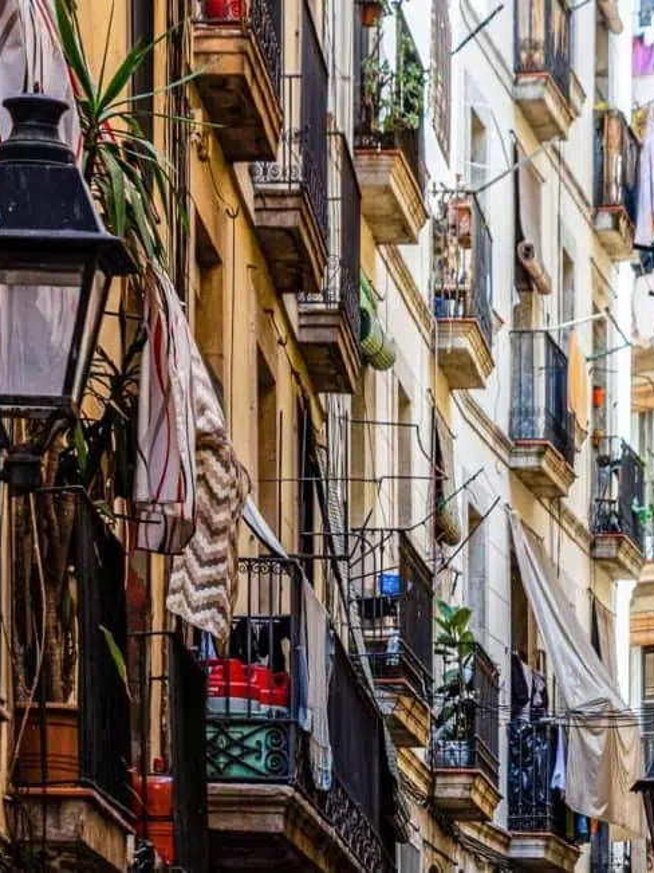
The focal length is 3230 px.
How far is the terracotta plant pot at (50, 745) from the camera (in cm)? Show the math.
Edge pixels: (46, 705), (46, 785)
Real span ~ 30.3 cm
Span in the image = 785 - 705 = 80 px
Depth = focal length * real span / span in the image = 3230 * 30.3 / 80 = 1223.4 cm
